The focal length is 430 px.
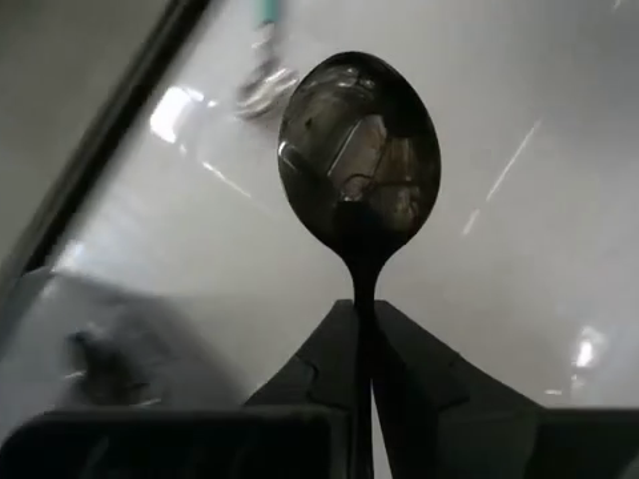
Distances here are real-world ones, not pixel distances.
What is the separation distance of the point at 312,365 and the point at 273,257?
223 millimetres

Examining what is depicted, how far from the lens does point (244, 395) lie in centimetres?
27.9

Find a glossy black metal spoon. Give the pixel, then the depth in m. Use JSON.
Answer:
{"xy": [360, 149], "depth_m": 0.094}

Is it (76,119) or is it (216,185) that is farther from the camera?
(76,119)

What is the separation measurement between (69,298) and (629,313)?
0.381m

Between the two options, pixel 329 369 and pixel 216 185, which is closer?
pixel 329 369

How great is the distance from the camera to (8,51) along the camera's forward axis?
1930 mm

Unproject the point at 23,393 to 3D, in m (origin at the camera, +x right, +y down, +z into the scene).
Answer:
(-0.236, 0.122, 0.341)

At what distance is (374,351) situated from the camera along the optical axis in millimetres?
91

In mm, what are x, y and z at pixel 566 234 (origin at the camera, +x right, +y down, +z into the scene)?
(135, -3, 233)

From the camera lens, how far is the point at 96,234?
1.143 ft

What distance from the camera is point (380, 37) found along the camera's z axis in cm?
29.7

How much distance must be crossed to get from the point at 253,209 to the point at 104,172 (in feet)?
0.483

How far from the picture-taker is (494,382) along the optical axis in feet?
0.214

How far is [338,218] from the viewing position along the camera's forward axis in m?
0.096

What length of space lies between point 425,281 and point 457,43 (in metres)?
0.156

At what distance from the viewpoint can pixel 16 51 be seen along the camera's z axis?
1.913 meters

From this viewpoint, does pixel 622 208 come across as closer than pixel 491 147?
Yes
